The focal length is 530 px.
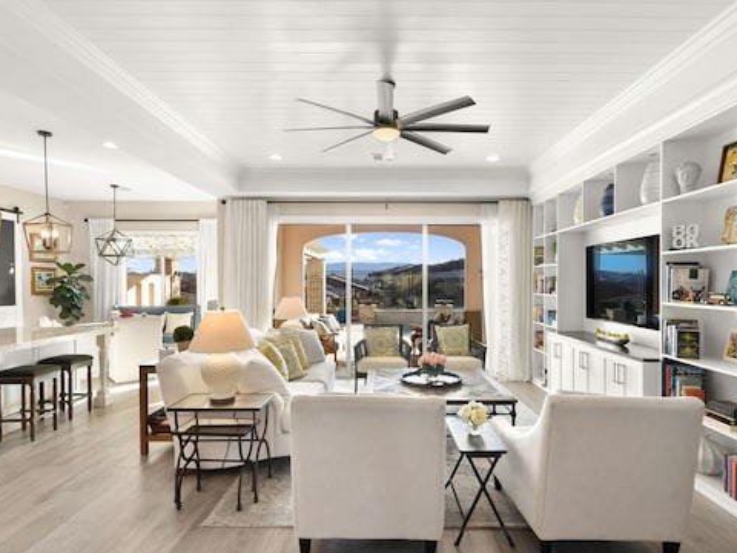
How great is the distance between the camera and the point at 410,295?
760cm

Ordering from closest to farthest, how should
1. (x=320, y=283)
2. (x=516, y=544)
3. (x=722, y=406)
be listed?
(x=516, y=544)
(x=722, y=406)
(x=320, y=283)

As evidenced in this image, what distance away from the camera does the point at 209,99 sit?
164 inches

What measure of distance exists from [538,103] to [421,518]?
10.7 feet

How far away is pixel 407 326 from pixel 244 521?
484 cm

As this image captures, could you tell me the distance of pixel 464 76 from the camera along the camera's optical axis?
12.0 ft

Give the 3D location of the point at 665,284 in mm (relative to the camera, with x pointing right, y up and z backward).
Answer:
(2197, -63, -3834)

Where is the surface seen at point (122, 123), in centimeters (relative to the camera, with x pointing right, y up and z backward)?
(-180, 112, -397)

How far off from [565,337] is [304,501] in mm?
3926

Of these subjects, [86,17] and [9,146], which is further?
[9,146]

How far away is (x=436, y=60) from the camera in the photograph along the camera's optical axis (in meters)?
3.40

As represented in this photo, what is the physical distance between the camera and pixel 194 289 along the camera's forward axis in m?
8.63

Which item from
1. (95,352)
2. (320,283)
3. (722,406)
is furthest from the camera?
(320,283)

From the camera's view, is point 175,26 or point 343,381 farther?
point 343,381

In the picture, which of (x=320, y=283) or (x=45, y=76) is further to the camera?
(x=320, y=283)

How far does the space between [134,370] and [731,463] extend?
6587mm

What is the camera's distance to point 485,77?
369 centimetres

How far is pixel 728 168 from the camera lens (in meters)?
3.37

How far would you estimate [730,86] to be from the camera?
10.1ft

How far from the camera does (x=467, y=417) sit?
112 inches

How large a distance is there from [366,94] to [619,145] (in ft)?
7.47

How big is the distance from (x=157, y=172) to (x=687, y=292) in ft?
18.1

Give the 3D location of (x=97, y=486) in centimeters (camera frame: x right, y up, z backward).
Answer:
(-179, -139, -353)
